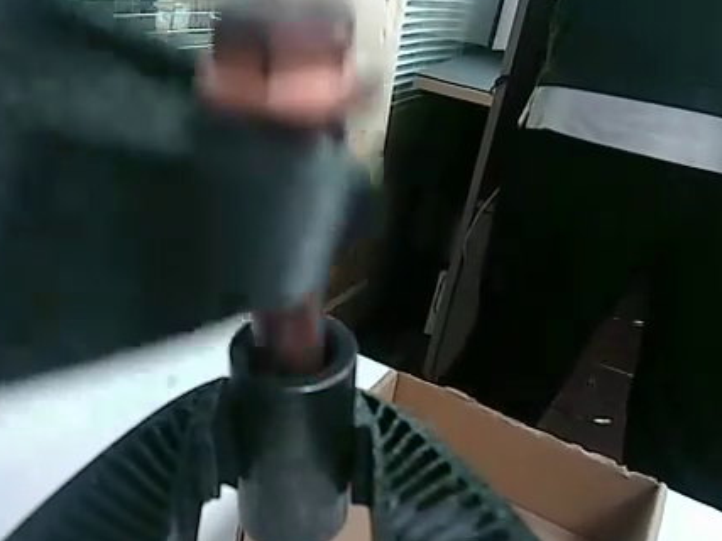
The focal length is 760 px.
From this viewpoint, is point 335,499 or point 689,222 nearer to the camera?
point 335,499

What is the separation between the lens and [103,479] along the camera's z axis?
10.3cm

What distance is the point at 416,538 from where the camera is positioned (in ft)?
0.309

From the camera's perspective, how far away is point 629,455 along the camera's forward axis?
0.970 metres

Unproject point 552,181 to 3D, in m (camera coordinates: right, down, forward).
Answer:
(0.210, -0.097, 0.856)

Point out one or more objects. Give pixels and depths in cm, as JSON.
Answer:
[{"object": "sleeve", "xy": [291, 470], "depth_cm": 12.4}]

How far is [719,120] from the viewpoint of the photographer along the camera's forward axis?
70.5cm

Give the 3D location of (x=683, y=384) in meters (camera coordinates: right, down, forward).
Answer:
(0.362, 0.129, 0.879)

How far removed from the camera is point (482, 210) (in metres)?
1.119

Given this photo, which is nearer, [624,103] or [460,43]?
[624,103]

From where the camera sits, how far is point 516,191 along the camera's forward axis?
89.7 centimetres

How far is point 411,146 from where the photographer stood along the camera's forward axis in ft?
5.334

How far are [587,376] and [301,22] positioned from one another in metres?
1.221

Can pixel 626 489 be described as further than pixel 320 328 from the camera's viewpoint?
Yes

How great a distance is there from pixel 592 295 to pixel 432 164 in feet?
2.972

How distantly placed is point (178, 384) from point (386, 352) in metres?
1.382

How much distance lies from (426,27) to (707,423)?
3.155 ft

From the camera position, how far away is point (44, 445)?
1.312 ft
